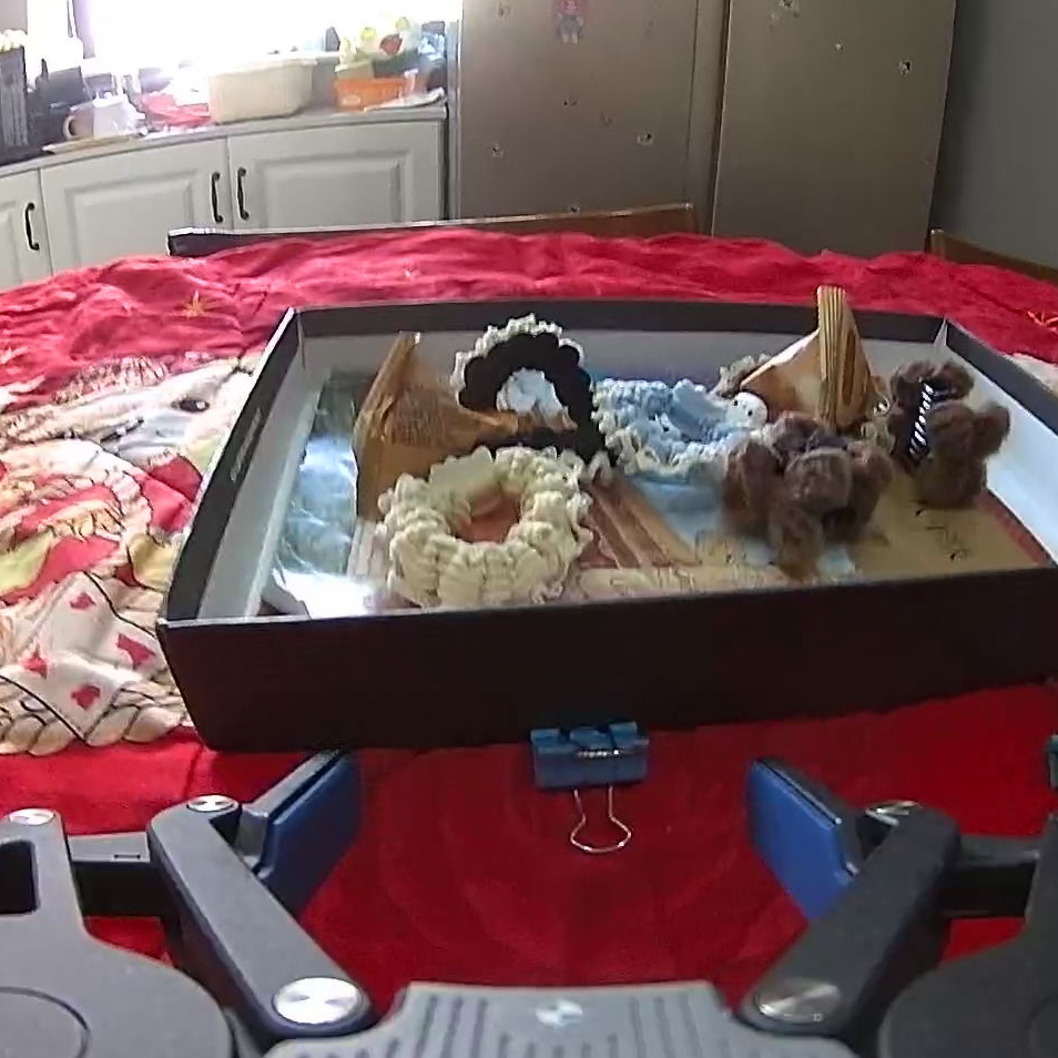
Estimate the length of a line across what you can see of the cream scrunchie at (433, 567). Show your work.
True size ≈ 5.9 cm
Edge pixels: (381, 532), (583, 520)
Apparent size = sqrt((583 - 381)^2 + (532 - 520)^2) = 202 px
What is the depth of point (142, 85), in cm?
154.7
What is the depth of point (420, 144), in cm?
153.6
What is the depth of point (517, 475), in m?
0.25
